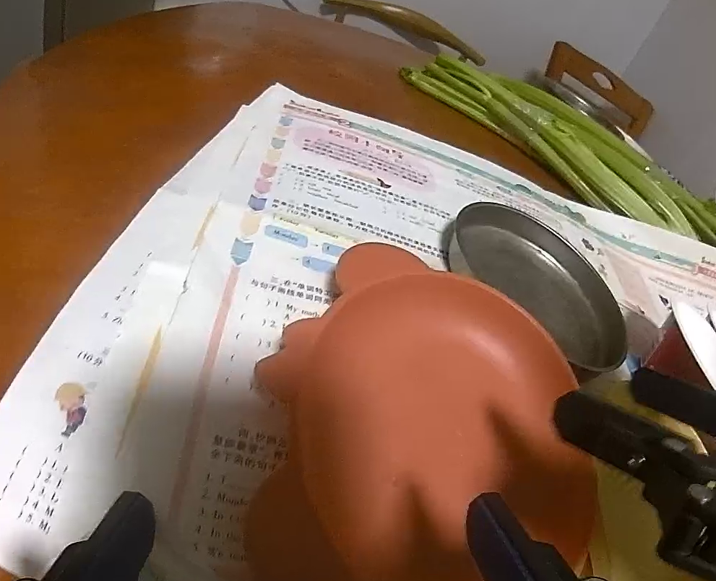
camera distance the round wooden table at pixel <34, 121> minus the spot at <381, 335>: 5.2 cm
camera distance the spot at <475, 179> minus the spot at <329, 432>: 22.0 cm
the spot at <467, 134>/the spot at <410, 457> closer to camera: the spot at <410, 457>
Distance (the spot at <381, 335>, the spot at <467, 134>): 33.6 cm
farther object (the spot at <283, 211> | the spot at <130, 532>): the spot at <283, 211>
